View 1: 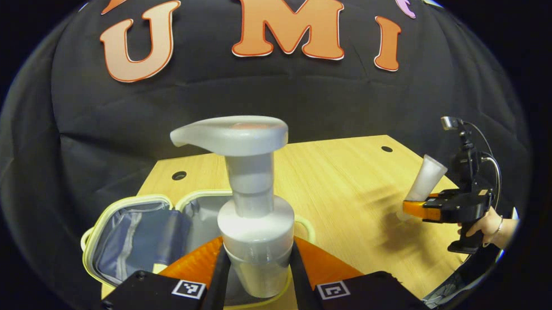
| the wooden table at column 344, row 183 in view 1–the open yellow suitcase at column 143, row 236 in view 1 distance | 588 millimetres |
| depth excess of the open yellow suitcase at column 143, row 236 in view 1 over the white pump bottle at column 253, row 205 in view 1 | 201 millimetres |
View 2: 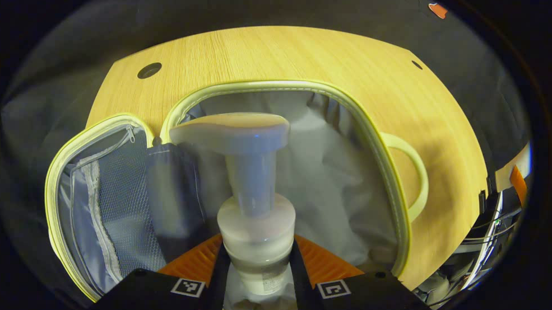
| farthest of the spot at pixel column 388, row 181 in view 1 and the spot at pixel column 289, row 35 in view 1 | the spot at pixel column 388, row 181 in view 1 |
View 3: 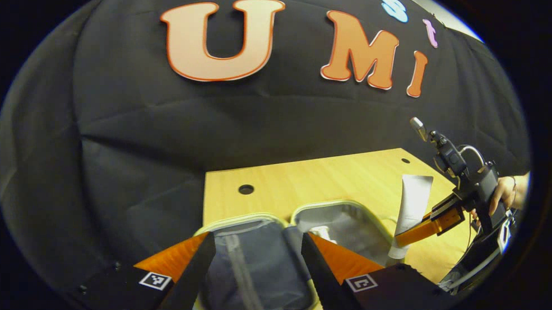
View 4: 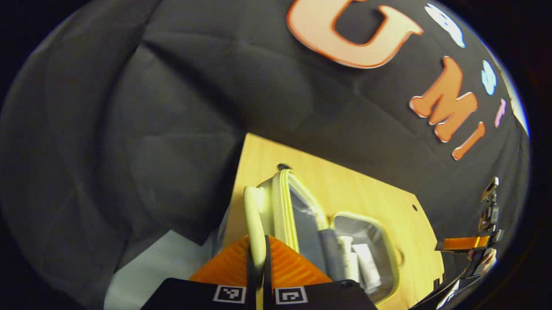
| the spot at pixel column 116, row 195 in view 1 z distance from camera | 569 millimetres |
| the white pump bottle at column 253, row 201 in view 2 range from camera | 84 millimetres |
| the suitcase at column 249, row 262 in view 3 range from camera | 328 millimetres |
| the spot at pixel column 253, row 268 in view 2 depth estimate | 98 millimetres |
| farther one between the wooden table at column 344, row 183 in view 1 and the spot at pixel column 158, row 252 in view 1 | the wooden table at column 344, row 183 in view 1 |
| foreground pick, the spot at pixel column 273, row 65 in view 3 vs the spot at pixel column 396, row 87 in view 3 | the spot at pixel column 273, row 65 in view 3 |
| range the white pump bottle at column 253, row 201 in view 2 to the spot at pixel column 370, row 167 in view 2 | 167 millimetres |
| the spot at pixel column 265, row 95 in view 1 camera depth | 594 millimetres |
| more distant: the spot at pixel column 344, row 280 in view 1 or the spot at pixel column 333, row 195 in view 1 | the spot at pixel column 333, row 195 in view 1 |
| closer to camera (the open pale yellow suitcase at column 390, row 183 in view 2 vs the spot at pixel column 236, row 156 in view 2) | the spot at pixel column 236, row 156 in view 2 |
